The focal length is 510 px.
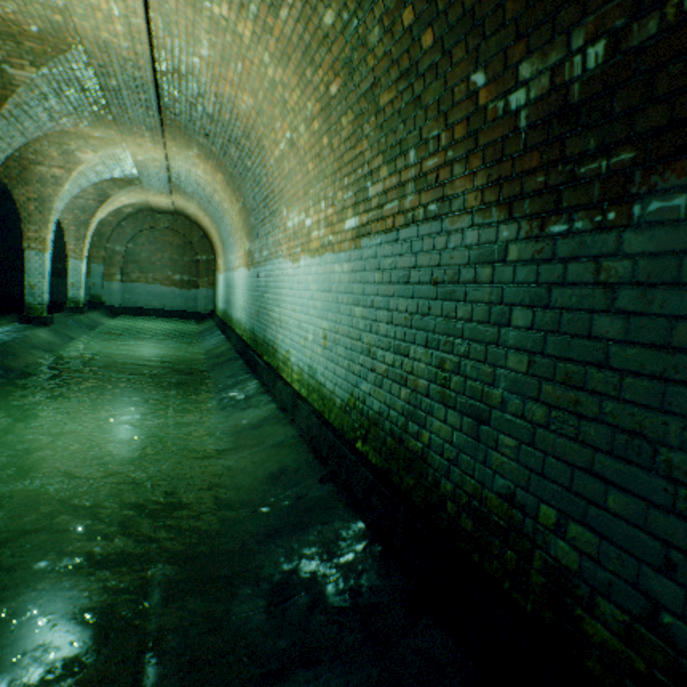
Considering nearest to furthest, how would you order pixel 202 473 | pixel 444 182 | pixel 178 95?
1. pixel 444 182
2. pixel 202 473
3. pixel 178 95

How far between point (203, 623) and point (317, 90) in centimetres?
425

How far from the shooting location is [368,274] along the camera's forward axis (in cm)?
395

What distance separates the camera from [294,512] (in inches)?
146

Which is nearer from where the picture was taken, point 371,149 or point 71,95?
point 371,149

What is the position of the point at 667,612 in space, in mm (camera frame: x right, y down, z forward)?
(927, 771, 1405)

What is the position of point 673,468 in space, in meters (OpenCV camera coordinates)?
(0.95, 0.36, 1.41)

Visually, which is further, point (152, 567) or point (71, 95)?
point (71, 95)

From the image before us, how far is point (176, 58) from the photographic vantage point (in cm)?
688

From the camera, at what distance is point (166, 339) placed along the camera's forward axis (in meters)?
16.8

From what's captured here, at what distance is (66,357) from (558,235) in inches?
431

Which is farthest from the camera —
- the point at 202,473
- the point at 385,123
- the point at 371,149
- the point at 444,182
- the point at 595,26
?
the point at 202,473

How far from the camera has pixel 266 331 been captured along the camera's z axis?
875 centimetres

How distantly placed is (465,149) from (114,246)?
889 inches

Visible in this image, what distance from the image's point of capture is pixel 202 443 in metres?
5.69

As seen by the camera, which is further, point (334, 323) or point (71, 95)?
point (71, 95)

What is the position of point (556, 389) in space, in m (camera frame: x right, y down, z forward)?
(0.81, 0.17, 1.89)

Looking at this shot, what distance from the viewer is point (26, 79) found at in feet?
24.6

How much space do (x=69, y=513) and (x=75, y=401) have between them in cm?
403

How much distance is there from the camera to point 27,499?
170 inches

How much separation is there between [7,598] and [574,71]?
387 cm

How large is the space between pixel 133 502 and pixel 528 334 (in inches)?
146

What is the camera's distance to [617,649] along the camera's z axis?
1.56 meters
